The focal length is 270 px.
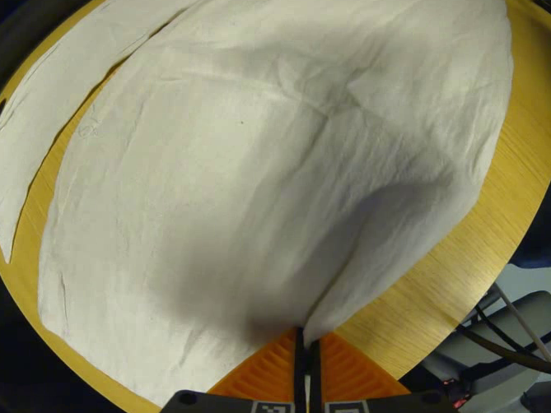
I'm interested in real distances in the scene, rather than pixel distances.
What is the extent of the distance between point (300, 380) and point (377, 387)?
0.029m

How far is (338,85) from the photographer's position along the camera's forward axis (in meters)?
0.112

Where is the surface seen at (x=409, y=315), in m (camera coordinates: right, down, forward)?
(0.067, 0.062, 0.110)

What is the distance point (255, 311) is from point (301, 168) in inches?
3.17

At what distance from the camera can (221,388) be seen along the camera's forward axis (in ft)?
0.237

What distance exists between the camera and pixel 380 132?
109 millimetres

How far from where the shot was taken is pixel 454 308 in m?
0.106

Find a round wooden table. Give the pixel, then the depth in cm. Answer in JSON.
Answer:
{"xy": [480, 251], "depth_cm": 10.4}

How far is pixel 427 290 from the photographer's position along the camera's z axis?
10.8 cm

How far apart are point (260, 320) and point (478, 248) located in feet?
0.393

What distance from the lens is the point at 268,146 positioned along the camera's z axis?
0.116m

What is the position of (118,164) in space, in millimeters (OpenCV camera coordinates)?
(-89, -28, 128)

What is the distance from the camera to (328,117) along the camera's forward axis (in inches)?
4.44

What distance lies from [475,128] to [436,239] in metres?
0.070

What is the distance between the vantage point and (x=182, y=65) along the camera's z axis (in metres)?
0.124
